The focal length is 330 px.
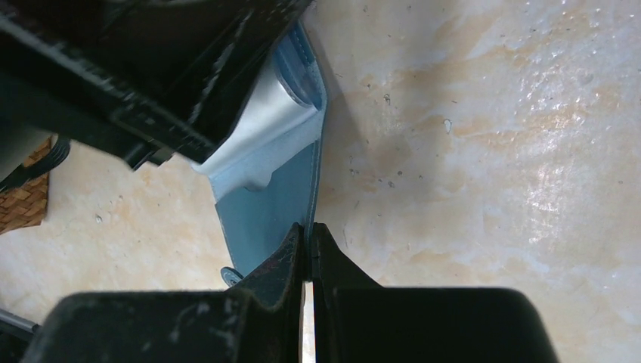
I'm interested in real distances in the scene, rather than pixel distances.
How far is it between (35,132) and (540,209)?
0.192 m

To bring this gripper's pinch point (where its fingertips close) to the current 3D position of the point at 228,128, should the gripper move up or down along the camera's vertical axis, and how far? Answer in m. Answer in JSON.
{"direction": "up", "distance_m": 0.043}

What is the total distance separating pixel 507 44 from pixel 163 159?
0.475 feet

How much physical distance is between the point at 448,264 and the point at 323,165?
83mm

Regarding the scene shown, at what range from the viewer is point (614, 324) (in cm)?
14.6

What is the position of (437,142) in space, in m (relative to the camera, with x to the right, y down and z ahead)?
(0.054, -0.019, 0.152)

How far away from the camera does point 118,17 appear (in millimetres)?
79

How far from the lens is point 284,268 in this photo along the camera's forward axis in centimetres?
9.2

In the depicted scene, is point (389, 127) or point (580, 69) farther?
point (389, 127)

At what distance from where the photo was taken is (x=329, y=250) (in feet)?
0.351

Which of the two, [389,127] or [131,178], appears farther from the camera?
[131,178]

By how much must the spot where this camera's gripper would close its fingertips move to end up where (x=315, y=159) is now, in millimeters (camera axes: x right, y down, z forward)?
(1, -33, 18)

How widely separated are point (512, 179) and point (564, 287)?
0.057m

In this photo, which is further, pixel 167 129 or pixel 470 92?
pixel 470 92

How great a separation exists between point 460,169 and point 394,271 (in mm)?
67

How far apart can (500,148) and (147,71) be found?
0.457 ft

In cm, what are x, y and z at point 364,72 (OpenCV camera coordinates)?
(2.1, -5.3, 15.5)

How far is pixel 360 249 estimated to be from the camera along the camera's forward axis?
0.609ft

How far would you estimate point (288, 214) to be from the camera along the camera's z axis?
17.0 cm

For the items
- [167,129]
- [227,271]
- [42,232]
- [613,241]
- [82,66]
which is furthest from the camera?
[42,232]

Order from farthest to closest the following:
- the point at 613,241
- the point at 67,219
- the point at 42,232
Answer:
the point at 42,232 > the point at 67,219 > the point at 613,241

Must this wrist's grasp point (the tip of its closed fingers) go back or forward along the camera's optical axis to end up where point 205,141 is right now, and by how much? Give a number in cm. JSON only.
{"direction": "back", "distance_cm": 2.7}

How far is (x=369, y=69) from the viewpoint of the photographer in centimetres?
15.4

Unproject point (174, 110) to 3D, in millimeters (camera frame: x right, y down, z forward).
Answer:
(-48, -24, 106)

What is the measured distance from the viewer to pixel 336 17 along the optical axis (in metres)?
0.152

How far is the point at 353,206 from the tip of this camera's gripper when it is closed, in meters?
0.038

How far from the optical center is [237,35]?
0.117m
